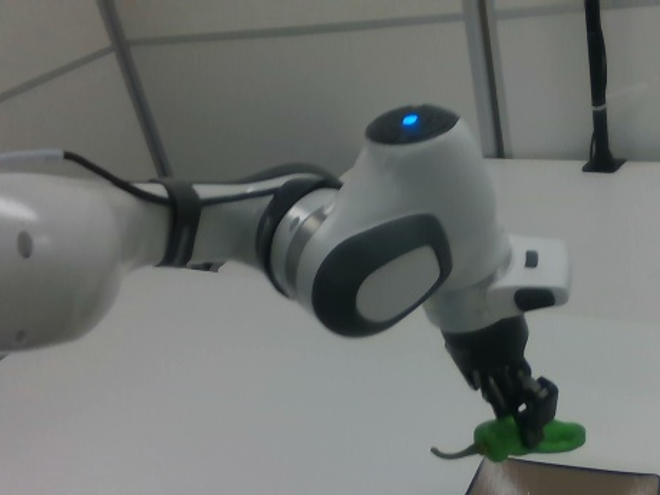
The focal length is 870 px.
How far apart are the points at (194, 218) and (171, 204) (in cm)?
2.2
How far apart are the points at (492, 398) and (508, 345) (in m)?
0.12
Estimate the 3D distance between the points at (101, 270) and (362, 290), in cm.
17.9
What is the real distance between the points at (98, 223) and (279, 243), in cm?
16.2
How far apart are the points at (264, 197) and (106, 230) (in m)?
0.18
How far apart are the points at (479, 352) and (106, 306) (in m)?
0.32
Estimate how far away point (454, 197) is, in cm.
63.8
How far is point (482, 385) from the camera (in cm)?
82.5
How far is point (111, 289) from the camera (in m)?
0.54
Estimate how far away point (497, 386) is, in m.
0.79
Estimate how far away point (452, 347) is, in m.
0.76
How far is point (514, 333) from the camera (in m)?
0.75
